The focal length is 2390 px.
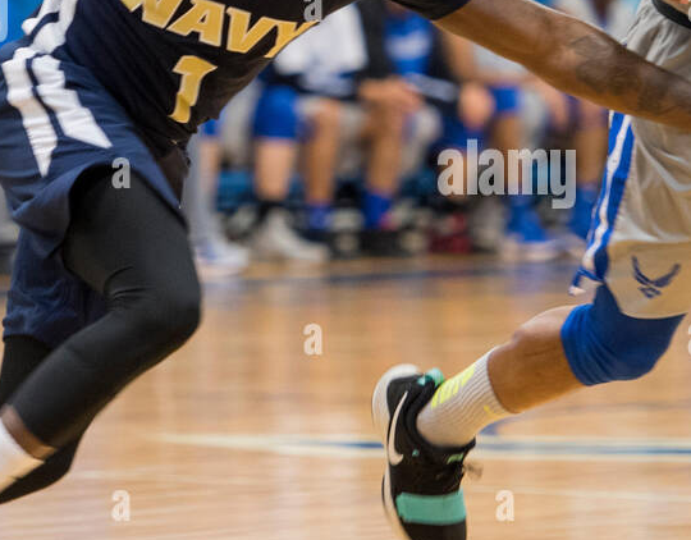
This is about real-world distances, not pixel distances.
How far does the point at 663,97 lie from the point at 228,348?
4.80 metres

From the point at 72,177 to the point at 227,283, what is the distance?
24.5 feet

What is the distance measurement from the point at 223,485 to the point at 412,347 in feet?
8.85

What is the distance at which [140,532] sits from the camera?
5183mm

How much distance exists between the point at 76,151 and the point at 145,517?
1.75 metres

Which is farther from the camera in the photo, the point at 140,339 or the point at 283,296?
the point at 283,296

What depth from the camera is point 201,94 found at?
13.2ft

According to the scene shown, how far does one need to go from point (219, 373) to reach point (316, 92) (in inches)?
168

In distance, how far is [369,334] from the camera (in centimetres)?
902

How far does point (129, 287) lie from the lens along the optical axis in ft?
12.0

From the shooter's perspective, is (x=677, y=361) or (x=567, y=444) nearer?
(x=567, y=444)

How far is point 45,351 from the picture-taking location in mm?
4012

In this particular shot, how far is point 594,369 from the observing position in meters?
4.43

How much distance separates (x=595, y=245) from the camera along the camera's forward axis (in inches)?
175

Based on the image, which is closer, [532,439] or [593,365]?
[593,365]

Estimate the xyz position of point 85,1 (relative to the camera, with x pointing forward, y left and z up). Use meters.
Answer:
(4.00, 0.43, 0.44)

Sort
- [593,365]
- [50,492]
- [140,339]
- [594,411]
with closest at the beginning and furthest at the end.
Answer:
[140,339]
[593,365]
[50,492]
[594,411]

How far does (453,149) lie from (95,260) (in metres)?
8.78

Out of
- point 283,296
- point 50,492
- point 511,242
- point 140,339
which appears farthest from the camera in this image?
point 511,242

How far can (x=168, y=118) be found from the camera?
404cm

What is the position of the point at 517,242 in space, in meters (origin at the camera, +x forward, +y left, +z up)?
(12.57, -0.91, 0.14)

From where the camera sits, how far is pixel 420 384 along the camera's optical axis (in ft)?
15.6

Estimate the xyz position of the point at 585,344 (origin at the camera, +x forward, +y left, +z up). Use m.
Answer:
(4.42, -0.44, -0.14)
